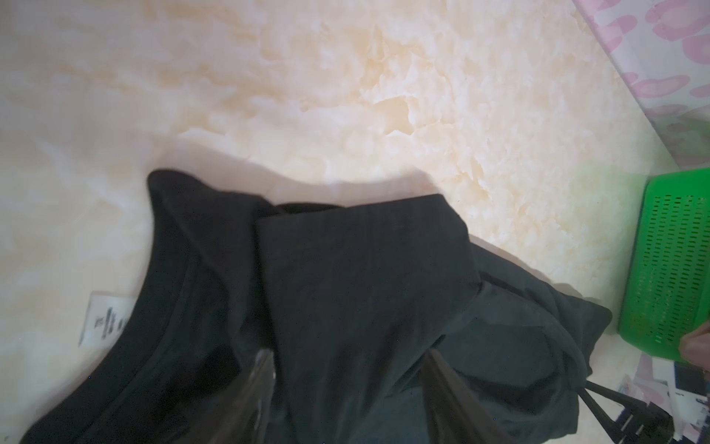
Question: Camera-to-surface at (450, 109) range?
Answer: 23.3 centimeters

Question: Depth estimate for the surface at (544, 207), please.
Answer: 32.4 centimeters

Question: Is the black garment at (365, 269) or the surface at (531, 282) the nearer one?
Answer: The black garment at (365, 269)

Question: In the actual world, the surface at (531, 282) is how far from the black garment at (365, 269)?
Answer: 25.7 centimeters

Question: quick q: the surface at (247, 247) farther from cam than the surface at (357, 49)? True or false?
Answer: False

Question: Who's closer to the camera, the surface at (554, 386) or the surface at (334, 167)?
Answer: The surface at (334, 167)

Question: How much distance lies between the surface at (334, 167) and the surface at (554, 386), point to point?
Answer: 46.4 centimeters

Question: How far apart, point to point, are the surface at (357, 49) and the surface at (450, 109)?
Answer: 10.3 centimeters

